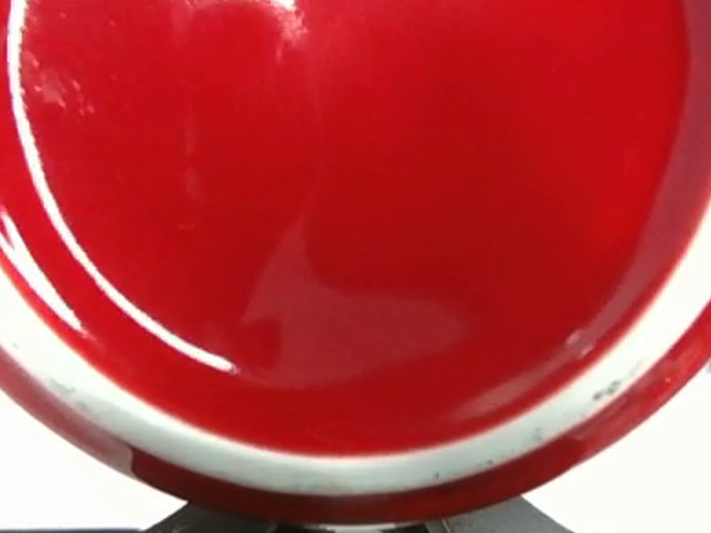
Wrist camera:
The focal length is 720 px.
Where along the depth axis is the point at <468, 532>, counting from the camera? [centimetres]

7.4 centimetres

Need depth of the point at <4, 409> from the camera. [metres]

0.425 metres

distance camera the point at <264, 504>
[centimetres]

8.0 centimetres

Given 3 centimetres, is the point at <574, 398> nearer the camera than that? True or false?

False

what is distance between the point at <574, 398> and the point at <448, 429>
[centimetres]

1.5 centimetres

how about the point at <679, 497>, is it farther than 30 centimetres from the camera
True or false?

True

